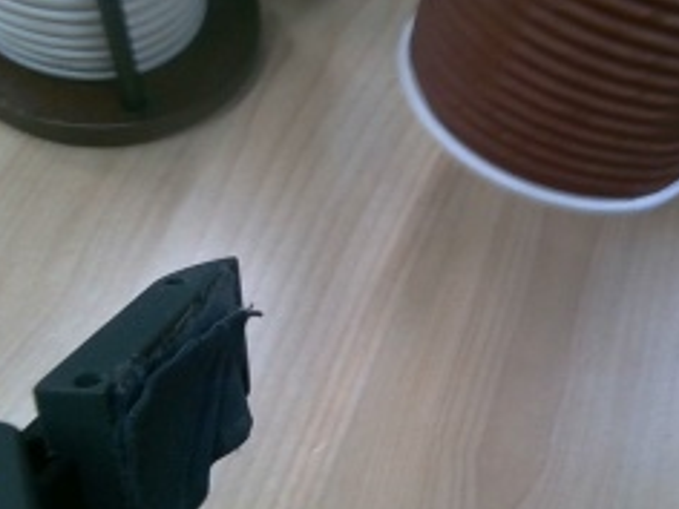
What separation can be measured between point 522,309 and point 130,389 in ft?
0.549

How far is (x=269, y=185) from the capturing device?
22.5 centimetres

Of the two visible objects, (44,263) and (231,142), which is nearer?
(44,263)

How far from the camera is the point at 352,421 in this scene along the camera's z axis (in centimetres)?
19.1

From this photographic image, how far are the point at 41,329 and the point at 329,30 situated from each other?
0.506ft

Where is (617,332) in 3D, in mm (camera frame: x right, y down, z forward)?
(100, 28, 213)

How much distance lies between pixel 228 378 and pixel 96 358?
0.92 inches

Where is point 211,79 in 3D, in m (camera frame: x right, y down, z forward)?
(-0.043, -0.061, 0.230)

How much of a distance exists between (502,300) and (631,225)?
0.222 feet

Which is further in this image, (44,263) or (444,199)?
(444,199)

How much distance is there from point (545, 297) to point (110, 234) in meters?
0.147

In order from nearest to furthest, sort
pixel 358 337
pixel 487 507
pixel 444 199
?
pixel 487 507 → pixel 358 337 → pixel 444 199

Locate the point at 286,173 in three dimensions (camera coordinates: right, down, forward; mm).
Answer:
(-18, -28, 228)

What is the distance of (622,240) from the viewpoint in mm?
231

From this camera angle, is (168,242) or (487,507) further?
(168,242)

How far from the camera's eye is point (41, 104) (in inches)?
8.55

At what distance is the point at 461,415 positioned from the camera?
19.4 centimetres

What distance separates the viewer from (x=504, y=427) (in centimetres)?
19.4

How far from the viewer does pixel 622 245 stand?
0.229 metres

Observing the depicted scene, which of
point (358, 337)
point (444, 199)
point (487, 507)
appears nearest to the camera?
point (487, 507)

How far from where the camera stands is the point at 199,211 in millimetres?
218

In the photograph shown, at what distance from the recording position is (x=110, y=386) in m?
0.068

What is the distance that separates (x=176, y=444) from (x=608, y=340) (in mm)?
175
